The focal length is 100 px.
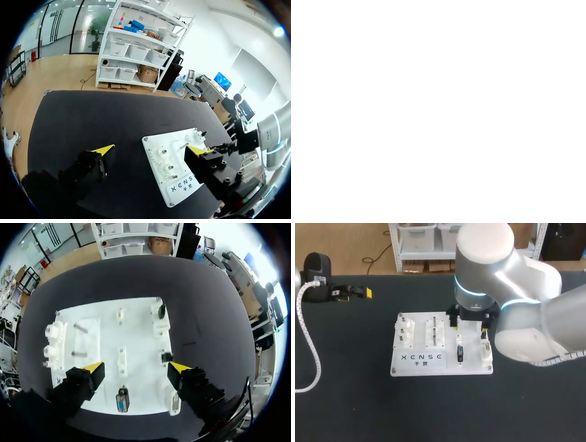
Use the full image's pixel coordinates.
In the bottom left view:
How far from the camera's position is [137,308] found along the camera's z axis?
0.667 ft

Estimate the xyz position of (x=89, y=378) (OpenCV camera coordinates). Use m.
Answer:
(-0.045, 0.043, 0.069)

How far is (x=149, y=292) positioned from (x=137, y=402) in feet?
0.81

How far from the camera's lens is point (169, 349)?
0.18 metres

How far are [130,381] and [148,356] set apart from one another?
0.06m

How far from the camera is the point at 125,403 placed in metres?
0.11

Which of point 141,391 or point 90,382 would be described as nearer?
point 90,382

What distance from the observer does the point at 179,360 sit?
17.8cm

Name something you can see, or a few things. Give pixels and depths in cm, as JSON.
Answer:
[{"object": "board", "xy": [136, 328], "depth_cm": 19.0}, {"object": "white connector block", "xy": [175, 401], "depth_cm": 9.8}, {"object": "multi-pin plug", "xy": [121, 400], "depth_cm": 11.2}, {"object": "small black connector", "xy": [167, 357], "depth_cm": 14.4}]

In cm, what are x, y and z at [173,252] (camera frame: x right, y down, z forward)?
(49.5, -115.4, 102.4)

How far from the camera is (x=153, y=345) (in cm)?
18.0

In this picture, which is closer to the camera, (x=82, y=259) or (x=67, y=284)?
(x=67, y=284)

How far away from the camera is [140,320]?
195 mm

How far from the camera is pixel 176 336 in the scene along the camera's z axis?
0.19m

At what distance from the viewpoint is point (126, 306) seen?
0.671 feet

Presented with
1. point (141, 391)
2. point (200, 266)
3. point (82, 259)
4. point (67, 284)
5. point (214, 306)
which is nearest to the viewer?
point (141, 391)

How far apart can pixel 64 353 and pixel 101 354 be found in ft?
0.33

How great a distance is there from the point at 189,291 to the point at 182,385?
0.809ft
